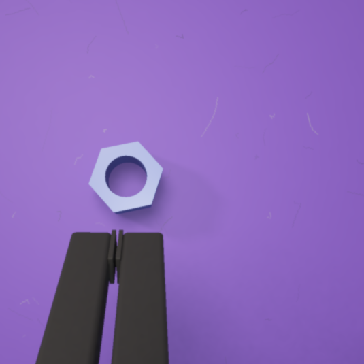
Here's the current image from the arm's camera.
Of the surface at [237, 323] and the surface at [347, 7], nearest the camera position is the surface at [237, 323].
Relative to the camera, the nut at [116, 159] sits at a depth of 0.18 metres.
The distance from the camera to the surface at [20, 120] is 0.20 metres.
The z-distance from the camera to the surface at [112, 331] is 0.18 metres.
From the viewpoint of this photo, the surface at [25, 340] is 0.18 metres away.
